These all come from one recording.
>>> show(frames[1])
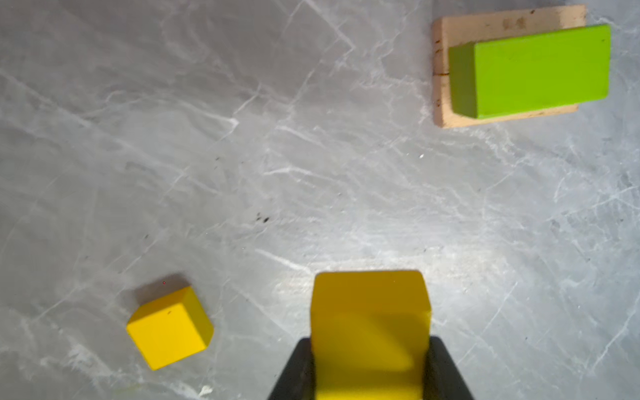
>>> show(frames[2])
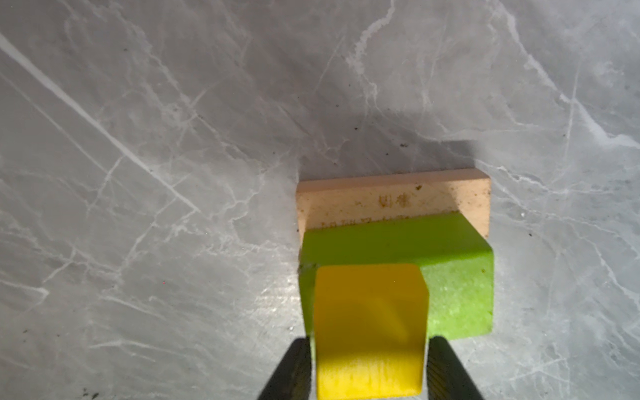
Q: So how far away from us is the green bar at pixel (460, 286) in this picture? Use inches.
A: 4
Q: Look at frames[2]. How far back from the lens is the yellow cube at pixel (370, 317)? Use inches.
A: 3
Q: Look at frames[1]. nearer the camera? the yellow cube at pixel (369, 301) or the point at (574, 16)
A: yellow cube at pixel (369, 301)
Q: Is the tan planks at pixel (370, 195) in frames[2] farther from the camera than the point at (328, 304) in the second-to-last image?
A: Yep.
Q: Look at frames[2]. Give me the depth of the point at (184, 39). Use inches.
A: 5
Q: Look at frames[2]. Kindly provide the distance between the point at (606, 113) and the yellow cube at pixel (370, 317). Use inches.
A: 5
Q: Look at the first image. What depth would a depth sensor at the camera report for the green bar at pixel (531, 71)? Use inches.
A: 5
